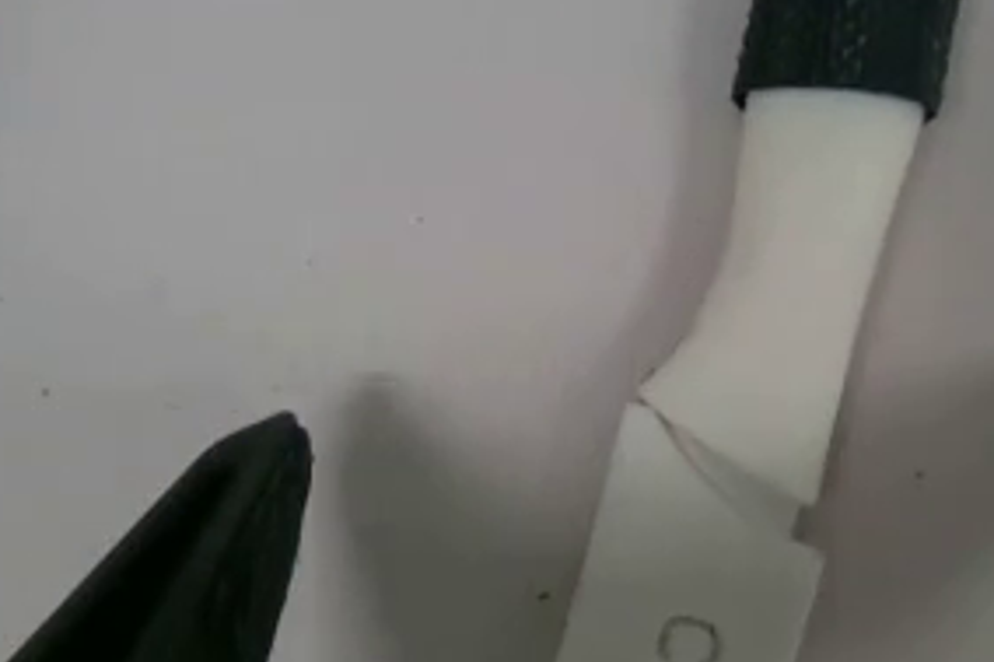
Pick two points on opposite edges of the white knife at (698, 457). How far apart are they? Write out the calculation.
Physical span: about 2.3 cm
Endpoints: (616, 435), (819, 491)
Span in the image = sqrt((819 - 616)^2 + (491 - 435)^2) = 211 px
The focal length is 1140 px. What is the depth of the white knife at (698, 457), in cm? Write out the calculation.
Distance from the camera = focal length * physical span / span in the image = 1140 * 2.3 / 211 = 12.4 cm
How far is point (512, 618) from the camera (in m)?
0.132
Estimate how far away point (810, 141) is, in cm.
11.9
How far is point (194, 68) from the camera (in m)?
0.122
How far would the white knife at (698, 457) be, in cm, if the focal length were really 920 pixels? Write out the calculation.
Distance from the camera = focal length * physical span / span in the image = 920 * 2.3 / 211 = 10.0 cm
